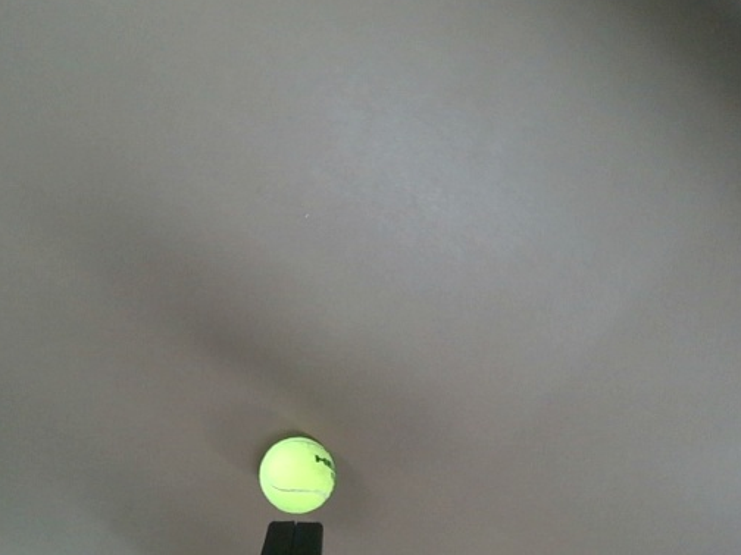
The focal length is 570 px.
### Tell me the width of the tennis ball in the real world.
(A) 6.7 centimetres
(B) 27.0 centimetres
(C) 13.5 centimetres
(A) 6.7 centimetres

### What's the z-distance of the tennis ball from the camera?
(A) 78.0 centimetres
(B) 121.5 centimetres
(C) 32.1 centimetres
(D) 50.1 centimetres
(D) 50.1 centimetres

